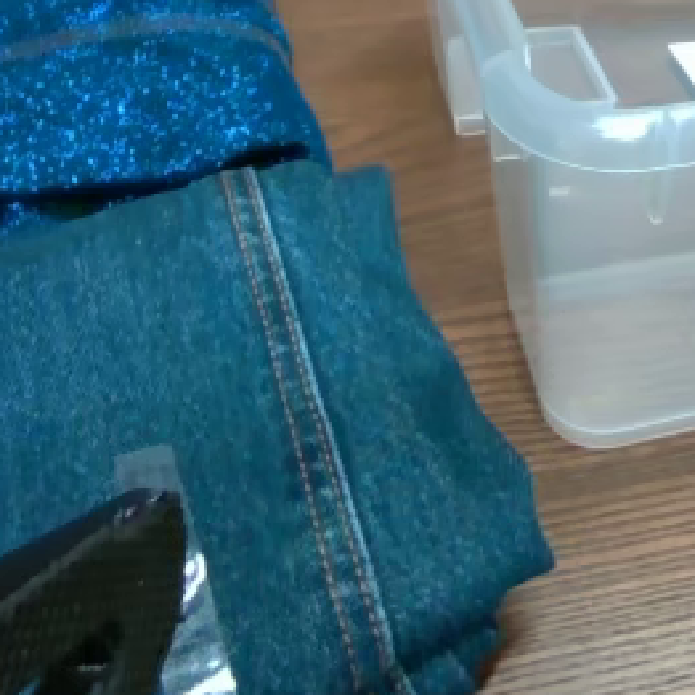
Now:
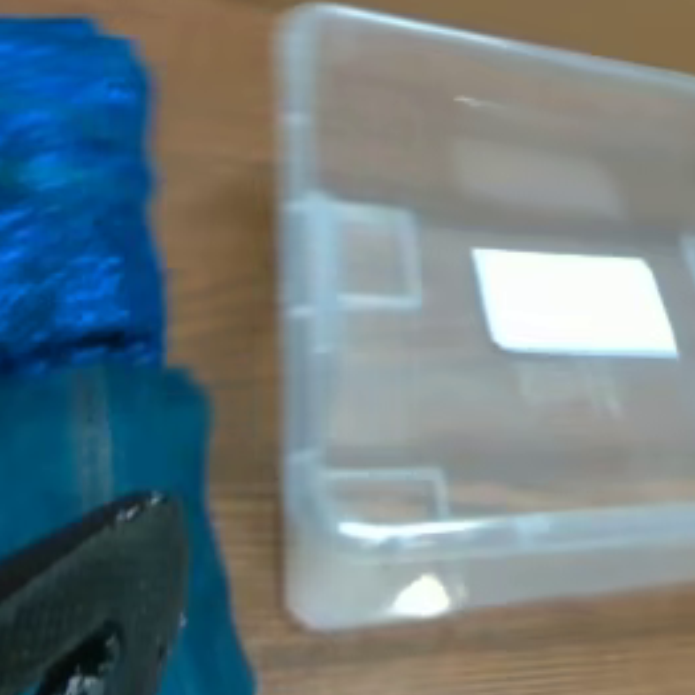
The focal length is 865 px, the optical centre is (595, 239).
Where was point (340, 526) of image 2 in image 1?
[578, 138]
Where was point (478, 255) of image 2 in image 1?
[674, 49]
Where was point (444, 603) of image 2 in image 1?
out of view
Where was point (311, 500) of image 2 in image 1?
[525, 116]
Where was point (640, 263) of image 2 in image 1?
out of view
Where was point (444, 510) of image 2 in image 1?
out of view
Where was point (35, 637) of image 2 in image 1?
on the gripper
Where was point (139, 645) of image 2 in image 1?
on the gripper
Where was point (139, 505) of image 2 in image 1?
on the gripper
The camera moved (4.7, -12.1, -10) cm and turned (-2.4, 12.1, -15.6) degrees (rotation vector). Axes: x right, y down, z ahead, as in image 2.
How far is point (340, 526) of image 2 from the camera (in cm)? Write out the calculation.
Same point in image 1: (578, 138)
Lens distortion: small
Without the rotation = (578, 138) rotated by (2.4, -12.1, 15.6) degrees = (427, 72)
Parallax in y = 72 - 526 = -454 px
Pixels from centre = 72 - 239 = -167 px
Depth = (focal length × move down - pixels from centre × move ahead) / parallax = (865 × (-12.1) - (-167) × (-10)) / (-454) = (-10466.5 - 1670) / (-454) = -12136.5 / (-454) = 26.7 cm
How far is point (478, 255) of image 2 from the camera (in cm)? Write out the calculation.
Same point in image 1: (674, 49)
Lens distortion: small
Without the rotation = (674, 49) rotated by (2.4, -12.1, 15.6) degrees = (546, 15)
Parallax in y = 15 - 255 = -240 px
Pixels from centre = 15 - 239 = -224 px
Depth = (focal length × move down - pixels from centre × move ahead) / parallax = (865 × (-12.1) - (-224) × (-10)) / (-240) = (-10466.5 - 2240) / (-240) = -12706.5 / (-240) = 52.9 cm
